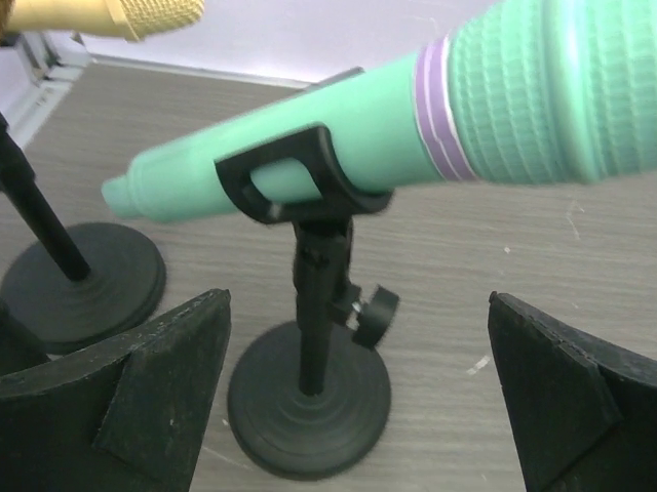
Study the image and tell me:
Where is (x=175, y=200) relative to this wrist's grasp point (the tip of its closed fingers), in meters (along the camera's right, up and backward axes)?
(-0.065, 0.035, -0.014)

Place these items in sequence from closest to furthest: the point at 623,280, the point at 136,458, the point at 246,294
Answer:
1. the point at 136,458
2. the point at 246,294
3. the point at 623,280

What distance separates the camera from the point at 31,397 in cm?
6.6

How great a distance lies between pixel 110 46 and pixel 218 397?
18.14 inches

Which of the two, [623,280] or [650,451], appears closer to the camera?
[650,451]

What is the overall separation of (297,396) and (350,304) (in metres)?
0.131

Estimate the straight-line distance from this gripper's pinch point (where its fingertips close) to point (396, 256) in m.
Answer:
0.247

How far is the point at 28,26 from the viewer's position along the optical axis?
19.2 cm

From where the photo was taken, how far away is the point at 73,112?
19.00 inches

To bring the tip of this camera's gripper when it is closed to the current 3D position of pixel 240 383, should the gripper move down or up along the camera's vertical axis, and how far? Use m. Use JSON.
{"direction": "down", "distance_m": 0.074}

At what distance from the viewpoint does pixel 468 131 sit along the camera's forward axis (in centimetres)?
9.2

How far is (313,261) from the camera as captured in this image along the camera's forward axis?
0.556 ft

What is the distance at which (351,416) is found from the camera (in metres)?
0.290

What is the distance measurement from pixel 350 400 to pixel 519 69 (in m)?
0.255

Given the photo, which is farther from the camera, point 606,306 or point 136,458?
point 606,306

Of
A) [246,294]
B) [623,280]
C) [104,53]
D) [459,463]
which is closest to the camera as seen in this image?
[459,463]

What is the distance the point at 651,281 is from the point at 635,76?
16.07 inches

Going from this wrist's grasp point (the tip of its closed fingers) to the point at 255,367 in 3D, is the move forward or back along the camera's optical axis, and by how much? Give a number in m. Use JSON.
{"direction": "forward", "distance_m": 0.158}

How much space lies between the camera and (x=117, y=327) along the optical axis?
0.326m

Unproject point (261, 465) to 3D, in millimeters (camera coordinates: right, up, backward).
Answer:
(-42, -139, -283)

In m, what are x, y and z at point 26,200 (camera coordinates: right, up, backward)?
(-0.172, 0.026, -0.268)

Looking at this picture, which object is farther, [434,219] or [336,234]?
[434,219]

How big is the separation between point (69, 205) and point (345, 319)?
32.4 cm

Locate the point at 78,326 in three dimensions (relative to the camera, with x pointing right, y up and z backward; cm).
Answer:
(-17.3, -5.6, -32.2)

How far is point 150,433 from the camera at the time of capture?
0.098 meters

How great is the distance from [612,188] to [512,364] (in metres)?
0.439

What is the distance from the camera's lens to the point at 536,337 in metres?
0.104
